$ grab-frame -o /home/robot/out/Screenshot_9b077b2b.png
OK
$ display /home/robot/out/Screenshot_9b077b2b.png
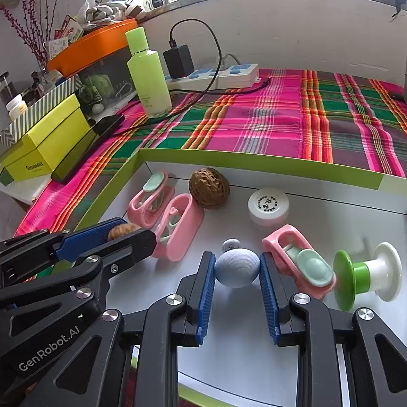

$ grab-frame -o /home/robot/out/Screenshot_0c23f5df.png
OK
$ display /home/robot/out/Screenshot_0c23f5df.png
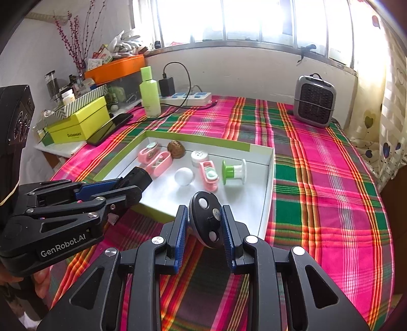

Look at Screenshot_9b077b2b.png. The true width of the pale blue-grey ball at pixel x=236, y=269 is 1 inch.
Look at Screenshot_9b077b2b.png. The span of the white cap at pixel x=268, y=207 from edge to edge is 1 inch.
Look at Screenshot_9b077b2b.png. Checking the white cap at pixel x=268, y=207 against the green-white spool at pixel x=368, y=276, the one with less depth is the green-white spool.
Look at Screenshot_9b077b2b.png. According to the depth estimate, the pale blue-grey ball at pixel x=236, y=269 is 4 inches from the camera.
